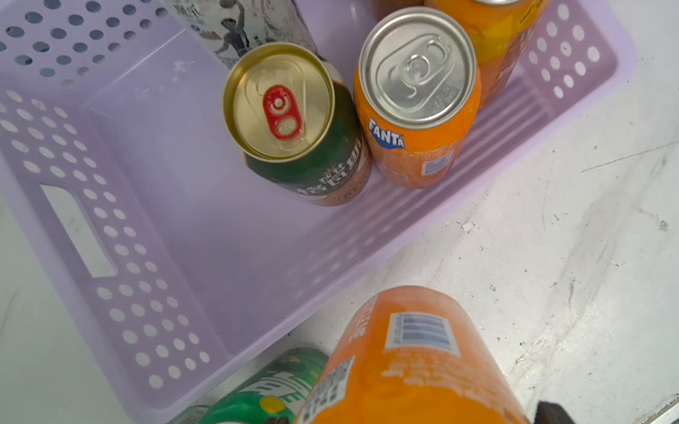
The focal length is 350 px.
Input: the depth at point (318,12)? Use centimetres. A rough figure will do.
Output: 29 centimetres
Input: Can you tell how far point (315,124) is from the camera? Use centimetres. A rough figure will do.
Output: 17 centimetres
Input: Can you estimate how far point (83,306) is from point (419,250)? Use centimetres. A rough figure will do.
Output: 21 centimetres
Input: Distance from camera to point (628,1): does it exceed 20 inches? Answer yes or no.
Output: No
